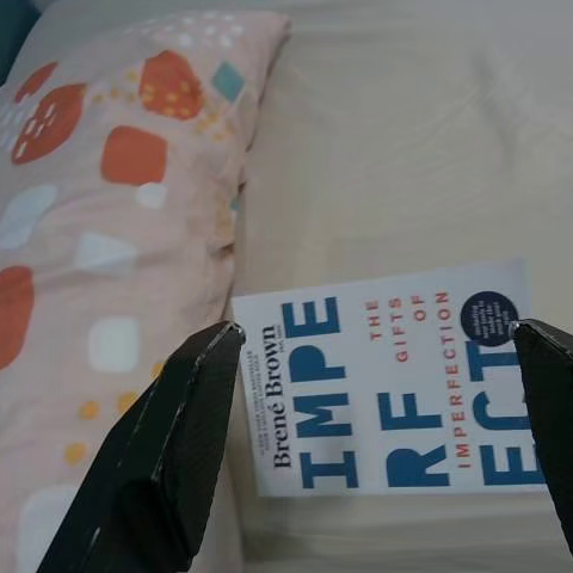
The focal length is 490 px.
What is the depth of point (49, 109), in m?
0.434
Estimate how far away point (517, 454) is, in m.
0.302
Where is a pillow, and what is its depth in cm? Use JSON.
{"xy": [91, 239], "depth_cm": 34.8}
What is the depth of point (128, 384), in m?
0.318
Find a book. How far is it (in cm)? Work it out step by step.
Location: (388, 382)
Endpoints: (379, 279), (396, 496)
Size in the image = sqrt((396 - 379)**2 + (496 - 279)**2) = 218 px
Actual size ~ 14.5 cm
Depth = focal length * actual size / size in the image = 490 * 14.5 / 218 = 32.6 cm
